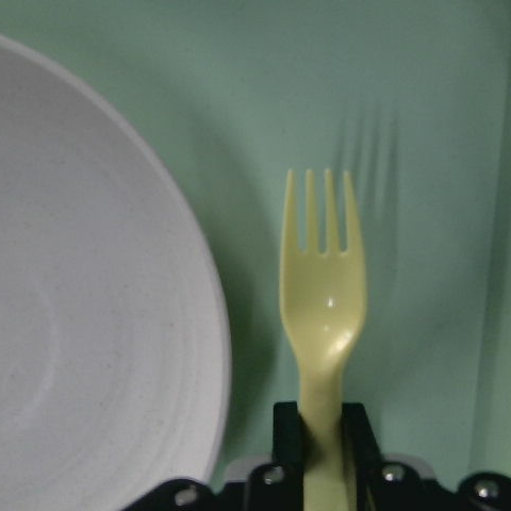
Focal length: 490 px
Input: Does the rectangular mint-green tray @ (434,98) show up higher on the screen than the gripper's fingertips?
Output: Yes.
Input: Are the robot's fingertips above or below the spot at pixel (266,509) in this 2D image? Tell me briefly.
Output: In the 2D image, the robot's fingertips are above the spot at pixel (266,509).
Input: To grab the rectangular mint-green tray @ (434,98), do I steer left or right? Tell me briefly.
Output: Should be right.
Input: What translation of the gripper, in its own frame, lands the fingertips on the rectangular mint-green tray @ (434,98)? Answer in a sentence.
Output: Shift 0.038 m right, 0.109 m up and 0.015 m forward.
